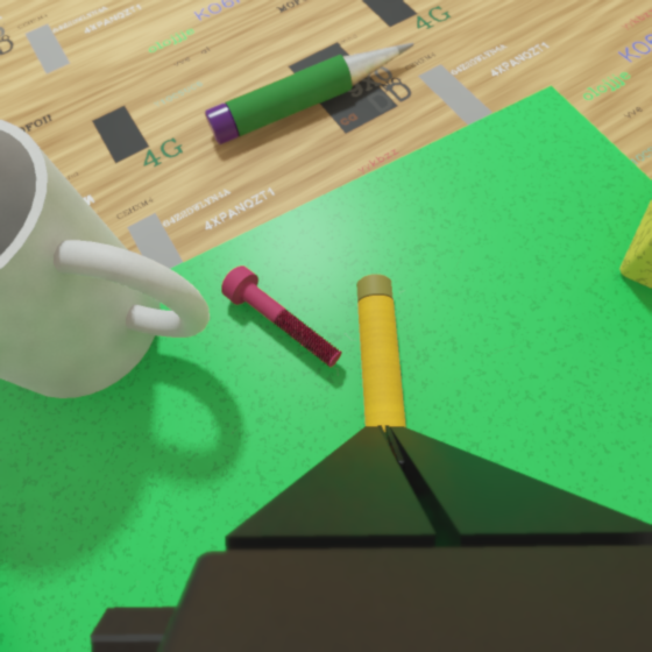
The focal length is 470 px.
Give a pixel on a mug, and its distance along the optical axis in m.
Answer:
[65, 310], 0.144 m

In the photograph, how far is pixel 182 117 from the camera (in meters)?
0.243

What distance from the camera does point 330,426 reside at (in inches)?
6.92

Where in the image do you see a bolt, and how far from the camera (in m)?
[247,290], 0.187 m

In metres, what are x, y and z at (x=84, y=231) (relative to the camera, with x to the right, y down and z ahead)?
(-0.075, -0.029, 0.145)

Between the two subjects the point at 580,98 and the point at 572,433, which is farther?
the point at 580,98

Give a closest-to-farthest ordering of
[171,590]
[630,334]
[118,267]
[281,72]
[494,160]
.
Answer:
[118,267] < [171,590] < [630,334] < [494,160] < [281,72]

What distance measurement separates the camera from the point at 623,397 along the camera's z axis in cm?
17.2

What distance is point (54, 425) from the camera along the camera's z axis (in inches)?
7.22

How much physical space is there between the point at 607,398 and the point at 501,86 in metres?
0.161

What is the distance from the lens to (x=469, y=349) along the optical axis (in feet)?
0.602

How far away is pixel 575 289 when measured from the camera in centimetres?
19.0

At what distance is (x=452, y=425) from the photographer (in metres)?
0.173

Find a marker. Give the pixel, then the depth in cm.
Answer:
(380, 352), 17.1 cm

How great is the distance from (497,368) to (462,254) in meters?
0.052

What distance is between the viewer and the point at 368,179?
8.60 inches

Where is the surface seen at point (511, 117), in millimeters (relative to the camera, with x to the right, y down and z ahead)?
(90, -102, 227)

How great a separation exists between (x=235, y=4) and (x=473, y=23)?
0.137 metres

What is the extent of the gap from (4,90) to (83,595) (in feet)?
0.863

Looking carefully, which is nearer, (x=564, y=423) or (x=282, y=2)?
(x=564, y=423)
